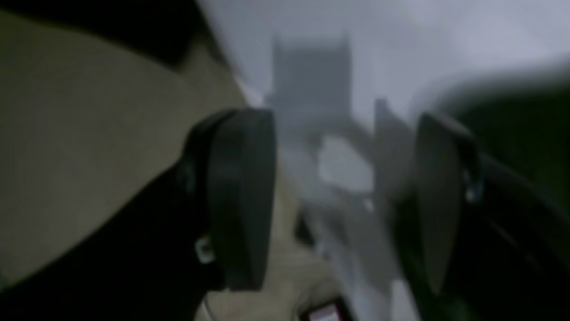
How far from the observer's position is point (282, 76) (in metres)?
0.201

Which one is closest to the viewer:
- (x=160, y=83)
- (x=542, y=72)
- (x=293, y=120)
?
(x=542, y=72)

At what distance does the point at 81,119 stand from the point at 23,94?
0.283 metres

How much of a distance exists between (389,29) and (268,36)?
0.059 meters

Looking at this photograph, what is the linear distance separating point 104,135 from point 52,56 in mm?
320

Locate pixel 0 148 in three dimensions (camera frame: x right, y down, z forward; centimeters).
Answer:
(-100.8, -3.9, 163.4)

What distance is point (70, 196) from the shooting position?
1487 millimetres

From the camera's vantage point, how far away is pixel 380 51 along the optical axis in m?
0.178

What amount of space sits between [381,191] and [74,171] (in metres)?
1.472

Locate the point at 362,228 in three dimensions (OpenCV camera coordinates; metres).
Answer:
(0.036, 0.032, 0.190)

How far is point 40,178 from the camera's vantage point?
154.7 centimetres

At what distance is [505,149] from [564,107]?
25 mm

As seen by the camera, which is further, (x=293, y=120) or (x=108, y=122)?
(x=108, y=122)

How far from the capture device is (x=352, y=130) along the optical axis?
0.188 metres

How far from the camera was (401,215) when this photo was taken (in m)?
0.181

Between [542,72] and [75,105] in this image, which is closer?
[542,72]

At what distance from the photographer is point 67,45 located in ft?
4.638

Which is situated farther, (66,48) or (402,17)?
(66,48)

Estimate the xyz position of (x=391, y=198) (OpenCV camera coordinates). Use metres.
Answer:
(0.048, 0.017, 0.182)

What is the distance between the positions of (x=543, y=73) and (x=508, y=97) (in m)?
0.015

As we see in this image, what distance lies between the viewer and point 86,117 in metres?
1.411

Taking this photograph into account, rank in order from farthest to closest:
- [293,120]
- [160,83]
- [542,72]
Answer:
[160,83] > [293,120] > [542,72]

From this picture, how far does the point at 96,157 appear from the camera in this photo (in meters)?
1.413
